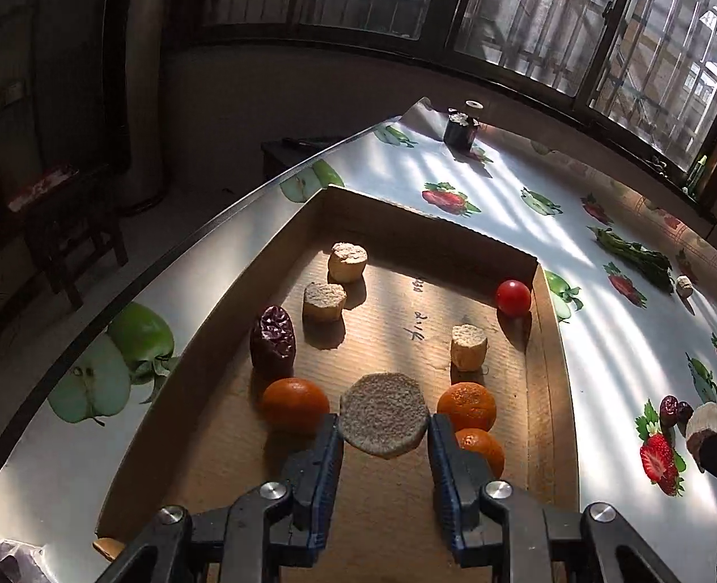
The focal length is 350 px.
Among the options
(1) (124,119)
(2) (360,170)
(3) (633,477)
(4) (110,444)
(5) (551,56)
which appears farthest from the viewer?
(1) (124,119)

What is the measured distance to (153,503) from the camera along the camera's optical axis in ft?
0.408

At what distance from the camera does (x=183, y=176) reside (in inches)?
70.21

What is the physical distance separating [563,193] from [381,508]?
2.124 ft

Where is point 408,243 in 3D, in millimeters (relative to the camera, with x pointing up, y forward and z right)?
(43, 304, 43)

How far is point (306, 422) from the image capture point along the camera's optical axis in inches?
6.19

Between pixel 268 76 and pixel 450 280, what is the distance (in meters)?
1.490

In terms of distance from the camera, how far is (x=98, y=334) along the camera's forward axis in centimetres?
16.6

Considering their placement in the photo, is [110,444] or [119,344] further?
[119,344]

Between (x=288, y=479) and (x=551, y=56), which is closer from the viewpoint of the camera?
(x=288, y=479)

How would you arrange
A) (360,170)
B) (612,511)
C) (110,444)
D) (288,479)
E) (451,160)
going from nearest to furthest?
(612,511) → (288,479) → (110,444) → (360,170) → (451,160)

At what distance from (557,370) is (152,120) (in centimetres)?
195.5

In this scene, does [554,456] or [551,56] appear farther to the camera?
[551,56]

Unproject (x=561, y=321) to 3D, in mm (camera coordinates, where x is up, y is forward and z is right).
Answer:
(-24, 284, 188)

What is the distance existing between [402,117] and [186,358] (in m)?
0.593

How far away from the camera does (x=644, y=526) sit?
0.458 ft

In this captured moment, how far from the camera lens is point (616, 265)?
40.8 cm

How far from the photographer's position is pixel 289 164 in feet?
3.476

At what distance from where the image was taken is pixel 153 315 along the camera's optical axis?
0.194m

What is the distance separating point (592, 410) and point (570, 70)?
140.4cm

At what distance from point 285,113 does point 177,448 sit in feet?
5.099

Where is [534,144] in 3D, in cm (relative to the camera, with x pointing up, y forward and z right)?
(31.2, 60.4, 35.0)

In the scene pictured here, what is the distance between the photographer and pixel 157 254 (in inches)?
54.08
